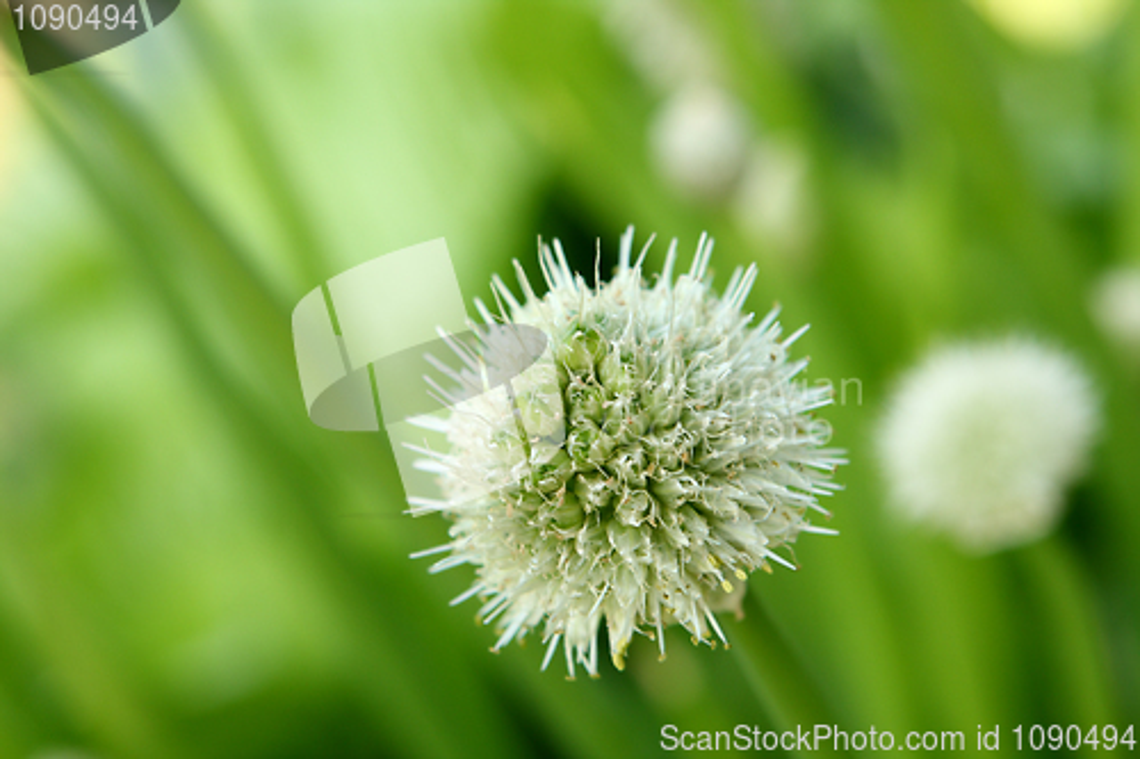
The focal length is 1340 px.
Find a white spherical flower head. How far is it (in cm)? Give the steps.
Location: (637, 459)
Edges: (495, 646), (755, 272)
Size in pixels = √((755 - 495)² + (646 - 272)²) = 455 px
Physical size ≈ 5.0 cm
Depth = focal length · physical size / size in pixels = 1340 · 5.0 / 455 = 14.7 cm
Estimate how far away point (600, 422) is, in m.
0.146
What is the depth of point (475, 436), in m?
0.149
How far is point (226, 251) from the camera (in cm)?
17.8
